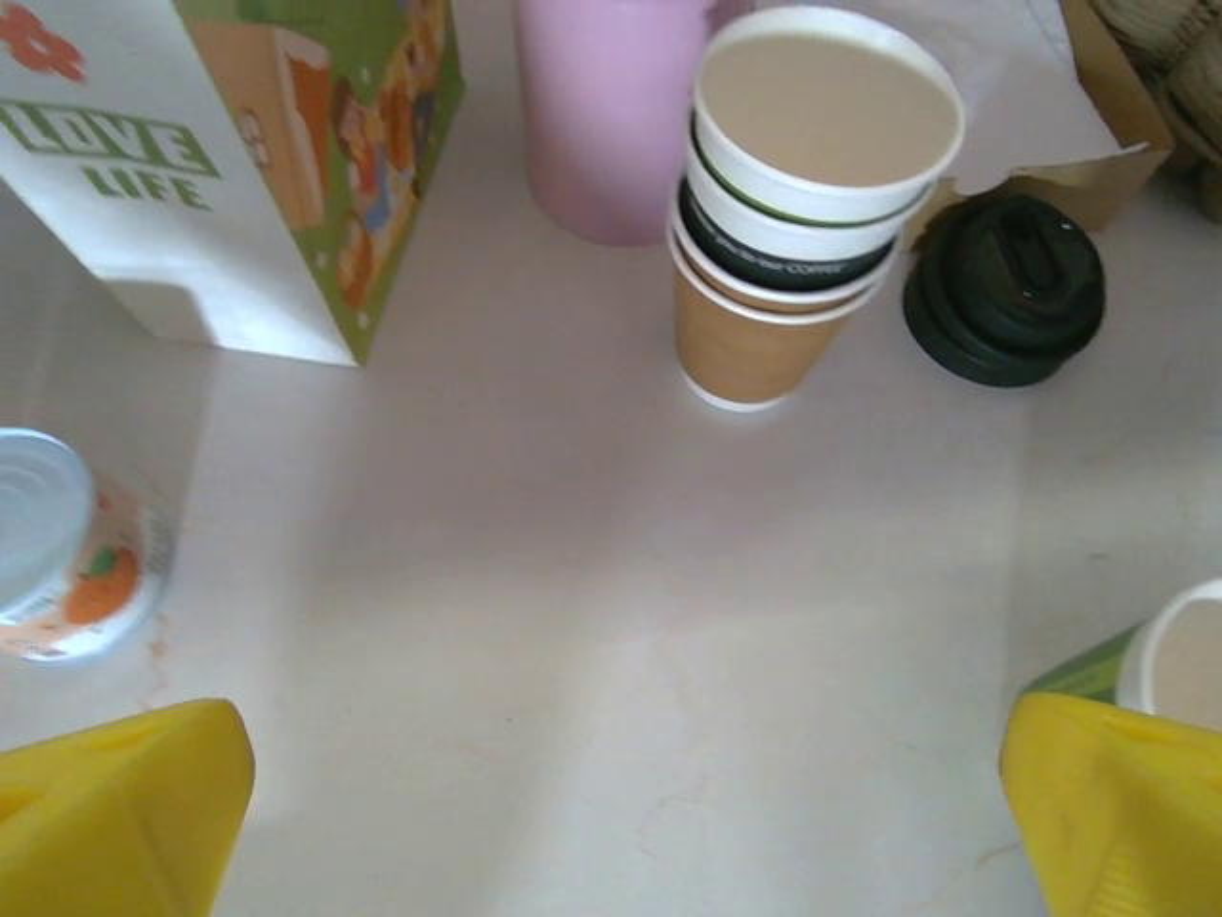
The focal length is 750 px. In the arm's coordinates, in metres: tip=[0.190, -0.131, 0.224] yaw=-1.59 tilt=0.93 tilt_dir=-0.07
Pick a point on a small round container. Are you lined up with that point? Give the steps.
Small round container: at (83, 549)
Where the gripper would land if lowered vertically: (584, 811)
Error right in the image ≈ -0.179 m
Error up in the image ≈ 0.082 m
Image right, in the arm's axes = (cos(yaw), sin(yaw)) = (cos(-1.59), sin(-1.59)) = (-0.019, -1.000)
Image up, in the arm's axes = (-sin(yaw), cos(yaw)) = (1.000, -0.019)
Move = error right × image right + error up × image up = -0.179 × (-0.019, -1.000) + 0.082 × (1.000, -0.019) = (0.085, 0.177) m
Goal = tip + move = (0.190, -0.131) + (0.085, 0.177) = (0.275, 0.046) m
Length of the move = √(0.085² + 0.177²) = 0.196 m
Lined up (within 0.02 m)? 0.196 ≥ 0.02, so no
